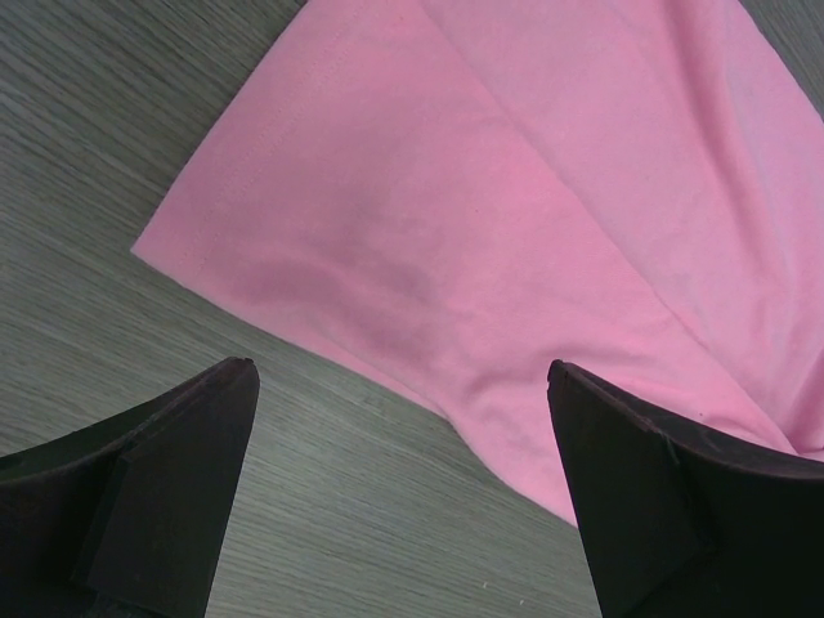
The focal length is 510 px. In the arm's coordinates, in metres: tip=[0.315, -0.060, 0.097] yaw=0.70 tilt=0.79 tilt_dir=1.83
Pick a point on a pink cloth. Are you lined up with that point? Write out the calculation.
Pink cloth: pixel (453, 196)
Going straight down, the gripper lands at: (333, 324)
Error right in the picture: about 0.058 m
Error up in the picture: about 0.055 m
Picture right, in the arm's axes = (cos(yaw), sin(yaw)) = (cos(0.70), sin(0.70)) = (0.765, 0.644)
Picture up, in the arm's axes = (-sin(yaw), cos(yaw)) = (-0.644, 0.765)
Move = error right * picture right + error up * picture up = 0.058 * (0.765, 0.644) + 0.055 * (-0.644, 0.765) = (0.009, 0.079) m
New position = tip + move = (0.315, -0.060) + (0.009, 0.079) = (0.324, 0.019) m
Length of the move = sqrt(0.009^2 + 0.079^2) = 0.080 m
Lined up (within 0.02 m)? 0.080 >= 0.02, so no
